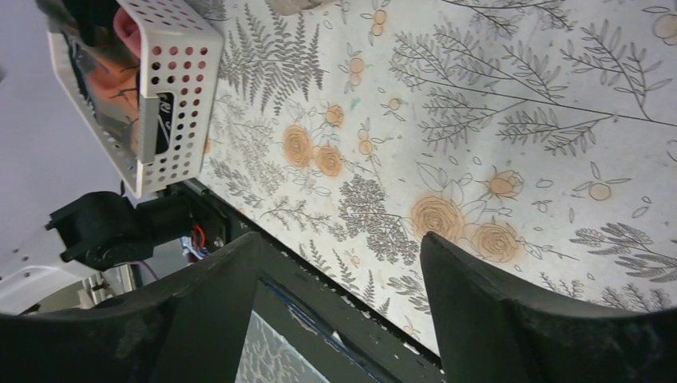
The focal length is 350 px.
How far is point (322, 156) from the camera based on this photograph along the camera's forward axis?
0.991 ft

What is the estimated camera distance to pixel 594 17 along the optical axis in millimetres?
161

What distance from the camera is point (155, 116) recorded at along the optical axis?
338 millimetres

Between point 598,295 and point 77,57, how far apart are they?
0.53 meters

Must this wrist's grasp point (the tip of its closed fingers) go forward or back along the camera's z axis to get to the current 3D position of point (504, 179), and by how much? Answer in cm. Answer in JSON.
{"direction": "forward", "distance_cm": 5.7}

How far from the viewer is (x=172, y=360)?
0.07 metres

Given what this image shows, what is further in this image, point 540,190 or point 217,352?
point 540,190

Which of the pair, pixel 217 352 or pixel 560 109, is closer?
pixel 217 352

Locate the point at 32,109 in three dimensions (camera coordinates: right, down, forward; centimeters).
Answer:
(-50.2, -13.9, 55.4)

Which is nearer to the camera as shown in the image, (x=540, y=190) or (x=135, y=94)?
(x=540, y=190)

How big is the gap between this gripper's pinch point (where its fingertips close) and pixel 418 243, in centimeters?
12.6

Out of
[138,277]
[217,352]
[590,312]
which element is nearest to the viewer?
[590,312]

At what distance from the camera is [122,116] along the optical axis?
37.7 cm

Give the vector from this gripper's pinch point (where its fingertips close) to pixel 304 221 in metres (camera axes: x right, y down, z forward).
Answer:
(-0.036, 0.007, 0.193)

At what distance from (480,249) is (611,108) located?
10.7cm

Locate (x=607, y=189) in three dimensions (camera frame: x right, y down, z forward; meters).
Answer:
(0.135, -0.003, 0.174)

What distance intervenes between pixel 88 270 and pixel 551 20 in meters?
0.49

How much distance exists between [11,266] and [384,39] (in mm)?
439

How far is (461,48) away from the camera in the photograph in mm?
203

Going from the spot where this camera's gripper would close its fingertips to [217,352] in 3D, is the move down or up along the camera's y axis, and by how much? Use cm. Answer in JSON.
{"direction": "down", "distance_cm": 2.7}

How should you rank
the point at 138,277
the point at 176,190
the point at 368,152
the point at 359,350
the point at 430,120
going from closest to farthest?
1. the point at 430,120
2. the point at 368,152
3. the point at 359,350
4. the point at 176,190
5. the point at 138,277

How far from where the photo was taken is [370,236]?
28.9 centimetres

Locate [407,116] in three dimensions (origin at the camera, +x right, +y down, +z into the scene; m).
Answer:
(0.045, -0.055, 0.238)

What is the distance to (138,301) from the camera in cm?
7.5

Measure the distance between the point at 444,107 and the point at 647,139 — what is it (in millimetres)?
102

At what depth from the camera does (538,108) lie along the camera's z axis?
18.5cm

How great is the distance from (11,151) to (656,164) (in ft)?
2.61
